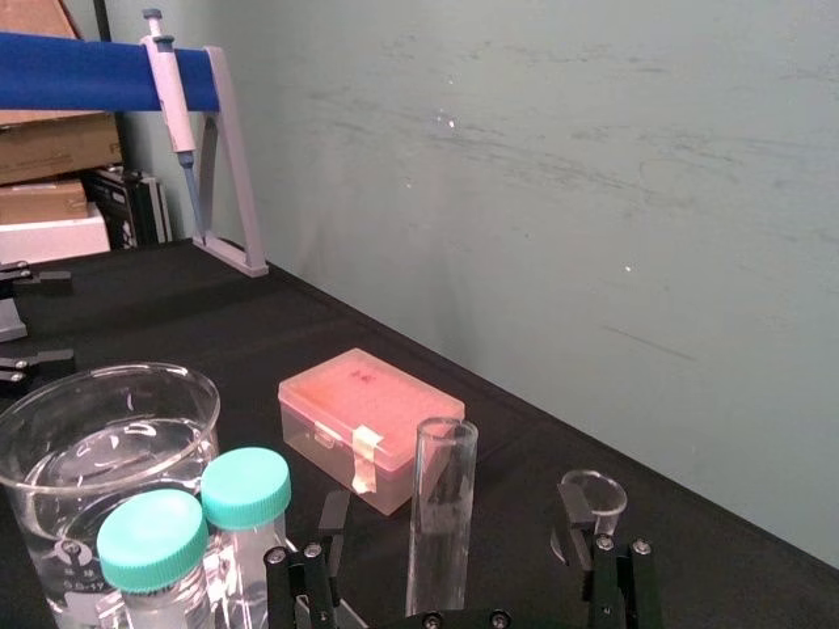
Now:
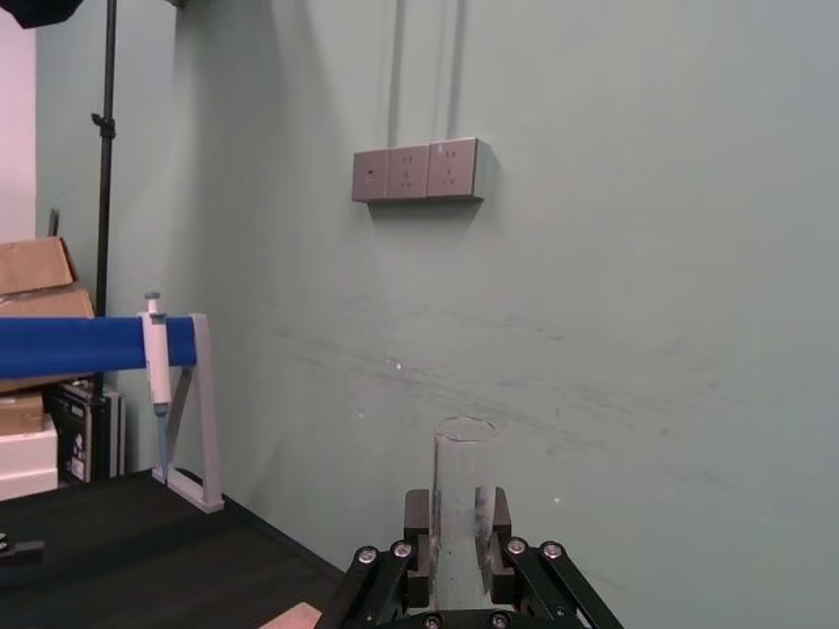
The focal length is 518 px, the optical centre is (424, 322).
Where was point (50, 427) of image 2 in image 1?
[96, 214]
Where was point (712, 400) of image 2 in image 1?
out of view
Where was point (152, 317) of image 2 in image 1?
[157, 42]
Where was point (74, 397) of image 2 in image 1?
[112, 184]
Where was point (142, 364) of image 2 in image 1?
[155, 105]
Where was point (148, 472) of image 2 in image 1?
[189, 240]
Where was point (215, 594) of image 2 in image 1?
[265, 346]
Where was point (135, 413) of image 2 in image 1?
[177, 200]
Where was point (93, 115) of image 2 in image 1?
out of view
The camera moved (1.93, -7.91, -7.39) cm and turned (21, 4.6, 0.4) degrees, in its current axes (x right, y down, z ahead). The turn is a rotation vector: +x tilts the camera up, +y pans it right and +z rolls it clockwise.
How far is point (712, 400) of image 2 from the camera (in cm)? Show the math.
In image 1: out of view, so can't triangulate
Depth ≈ 61.1 cm
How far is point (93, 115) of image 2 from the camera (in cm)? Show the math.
In image 1: out of view, so can't triangulate
Depth ≈ 100.4 cm
